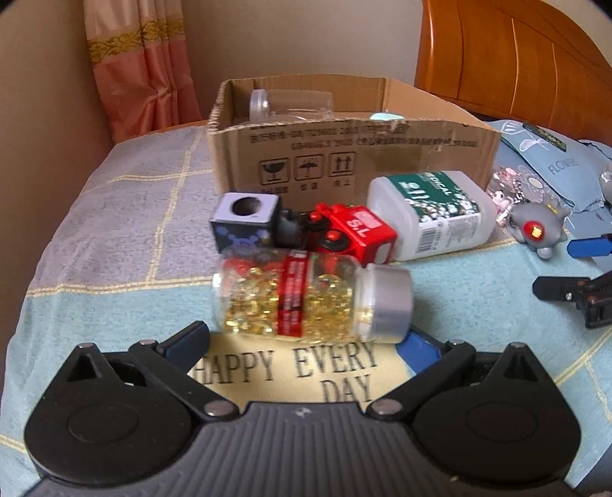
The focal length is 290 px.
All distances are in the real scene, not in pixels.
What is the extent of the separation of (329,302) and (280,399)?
0.06 meters

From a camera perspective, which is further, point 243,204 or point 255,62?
point 255,62

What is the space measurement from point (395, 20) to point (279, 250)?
99.2 cm

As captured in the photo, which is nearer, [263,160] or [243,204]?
[243,204]

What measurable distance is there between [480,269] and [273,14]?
910mm

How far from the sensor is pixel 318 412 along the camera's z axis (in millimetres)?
56

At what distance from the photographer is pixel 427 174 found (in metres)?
0.20

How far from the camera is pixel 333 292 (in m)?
0.12

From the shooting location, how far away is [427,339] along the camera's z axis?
11.4 centimetres

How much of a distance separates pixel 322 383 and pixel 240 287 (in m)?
0.06

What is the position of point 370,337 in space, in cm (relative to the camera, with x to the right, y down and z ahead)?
(3.2, 3.8, 12.9)

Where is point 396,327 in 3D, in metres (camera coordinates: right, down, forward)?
(0.043, 0.033, 0.125)

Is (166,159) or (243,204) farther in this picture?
(166,159)

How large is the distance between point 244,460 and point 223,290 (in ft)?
0.29

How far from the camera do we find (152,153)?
0.31 metres

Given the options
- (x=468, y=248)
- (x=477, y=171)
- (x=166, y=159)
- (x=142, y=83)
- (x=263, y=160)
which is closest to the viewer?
(x=263, y=160)

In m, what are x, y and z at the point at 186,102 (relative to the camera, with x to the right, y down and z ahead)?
(-0.312, -0.412, 0.634)

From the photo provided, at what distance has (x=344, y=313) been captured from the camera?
0.12 meters

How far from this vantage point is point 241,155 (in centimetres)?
17.2

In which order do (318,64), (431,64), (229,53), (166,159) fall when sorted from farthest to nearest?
(318,64) → (229,53) → (431,64) → (166,159)

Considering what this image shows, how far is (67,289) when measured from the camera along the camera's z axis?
0.525 feet

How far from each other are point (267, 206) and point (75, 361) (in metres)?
0.12

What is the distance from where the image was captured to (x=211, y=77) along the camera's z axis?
2.486 feet
